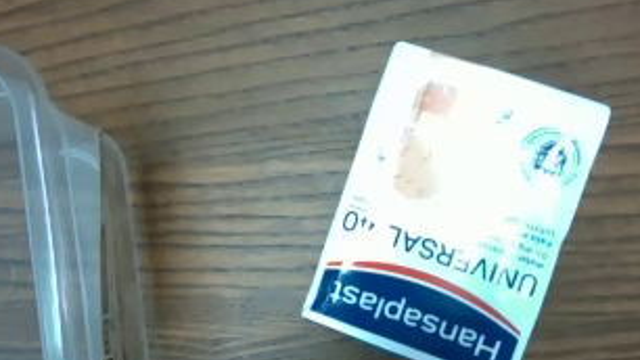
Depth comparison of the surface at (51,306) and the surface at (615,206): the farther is the surface at (615,206).
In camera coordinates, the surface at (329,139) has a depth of 0.286 m.
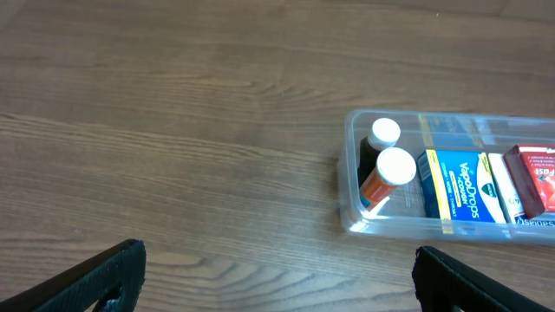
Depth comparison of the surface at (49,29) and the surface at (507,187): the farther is the surface at (49,29).
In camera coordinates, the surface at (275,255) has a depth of 0.343 m.
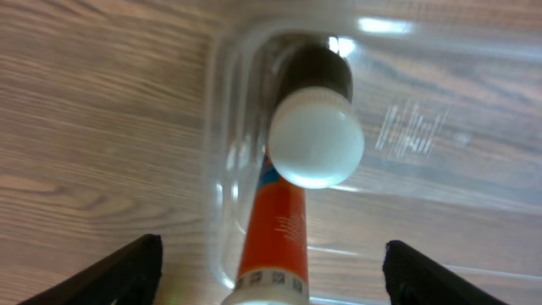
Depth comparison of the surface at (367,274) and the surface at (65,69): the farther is the surface at (367,274).
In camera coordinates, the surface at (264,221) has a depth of 0.115 m.
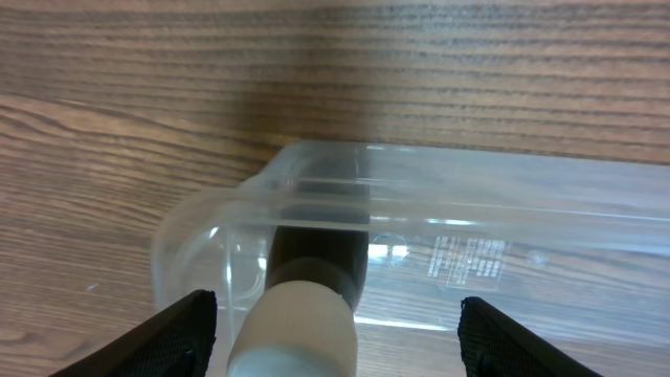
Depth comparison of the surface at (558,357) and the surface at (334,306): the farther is the surface at (334,306).
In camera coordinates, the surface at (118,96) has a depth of 0.168 m.
